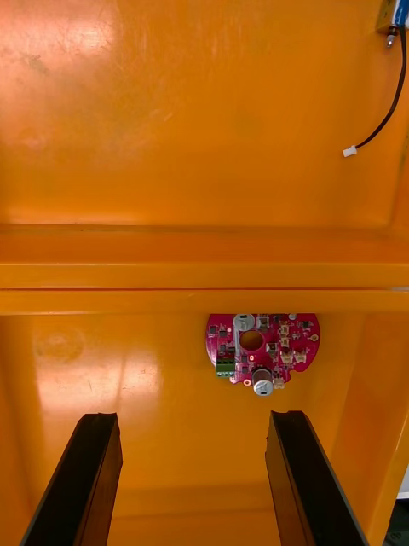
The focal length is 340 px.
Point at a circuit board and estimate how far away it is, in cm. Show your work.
Pixel: (234, 347)
Edge pixels: (207, 351), (317, 350)
Apparent size = sqrt((317 - 207)^2 + (351 - 350)^2) = 110 px
Physical size ≈ 8.9 cm
Depth = focal length * physical size / apparent size = 340 * 8.9 / 110 = 27.5 cm
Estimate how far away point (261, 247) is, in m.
0.212
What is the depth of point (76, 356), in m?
0.274
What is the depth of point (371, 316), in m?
0.274
